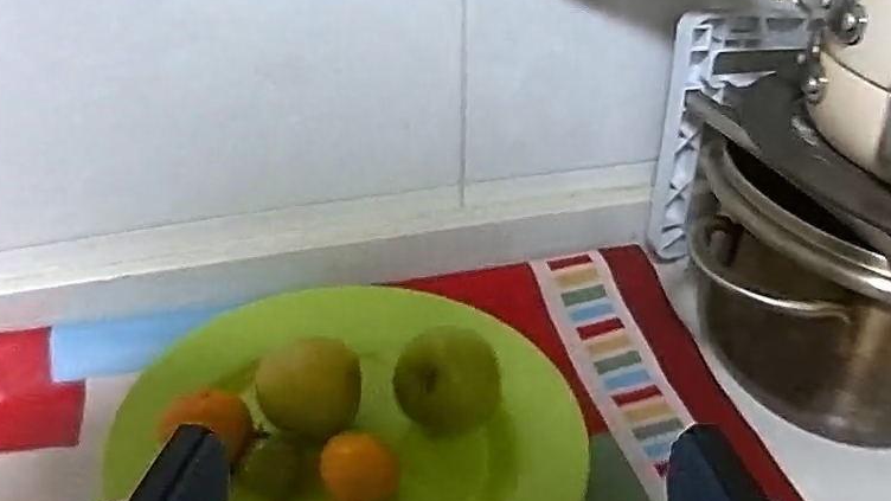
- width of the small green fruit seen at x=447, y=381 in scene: 4.7 cm
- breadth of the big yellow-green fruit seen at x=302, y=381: 4.8 cm
